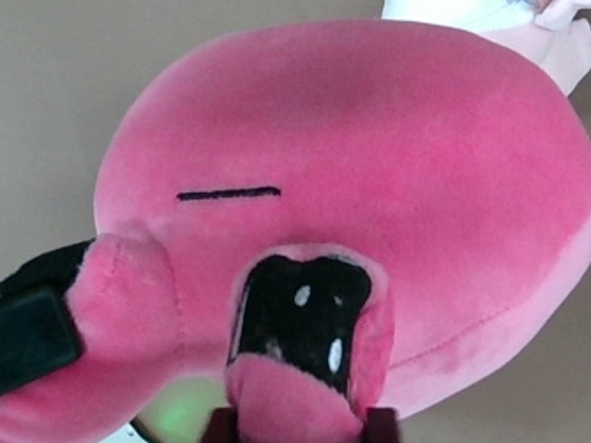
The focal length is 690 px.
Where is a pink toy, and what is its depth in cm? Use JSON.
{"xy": [348, 210], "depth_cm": 17.5}
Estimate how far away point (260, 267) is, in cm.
15.8
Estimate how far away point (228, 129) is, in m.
0.179
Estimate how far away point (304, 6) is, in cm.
59.8
